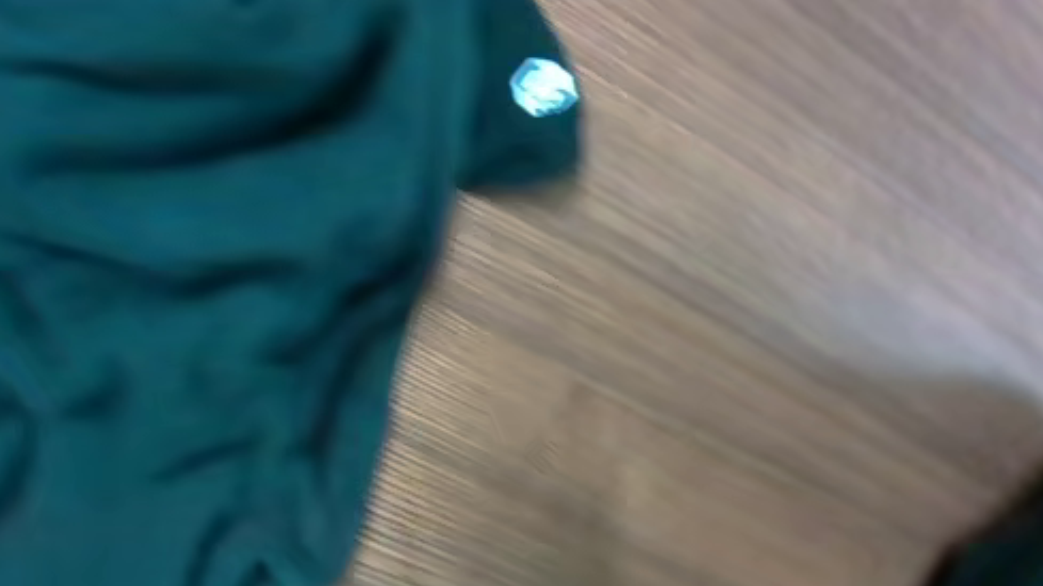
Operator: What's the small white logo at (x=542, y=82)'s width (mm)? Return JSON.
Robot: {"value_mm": 23}
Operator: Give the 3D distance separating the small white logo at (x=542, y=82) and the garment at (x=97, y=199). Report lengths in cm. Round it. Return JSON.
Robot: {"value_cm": 15}
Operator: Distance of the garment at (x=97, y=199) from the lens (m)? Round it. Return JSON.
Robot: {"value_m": 0.16}
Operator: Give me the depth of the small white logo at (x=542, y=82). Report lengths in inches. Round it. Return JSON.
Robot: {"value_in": 9}
